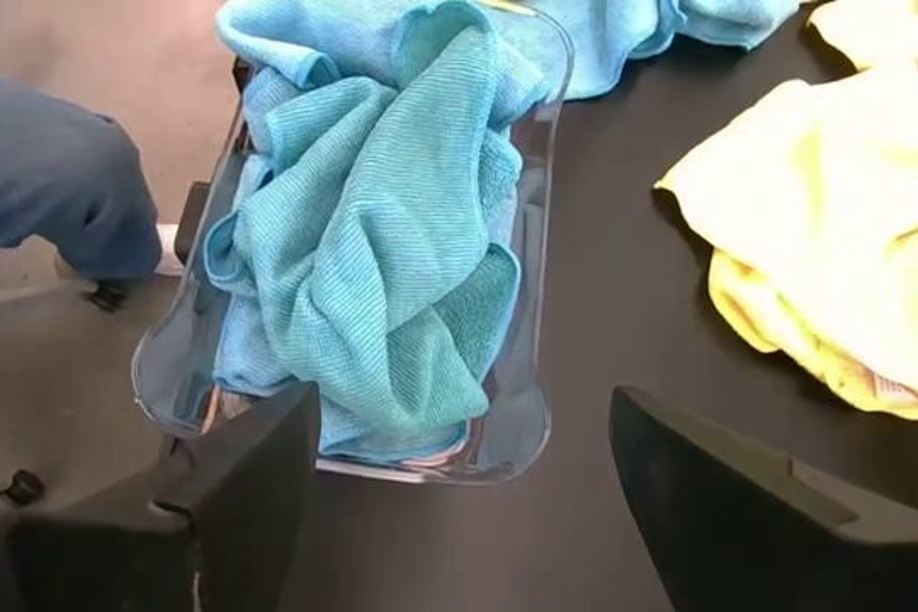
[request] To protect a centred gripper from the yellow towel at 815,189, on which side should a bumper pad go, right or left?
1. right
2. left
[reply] 1
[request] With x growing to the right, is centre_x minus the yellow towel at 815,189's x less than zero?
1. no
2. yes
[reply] 2
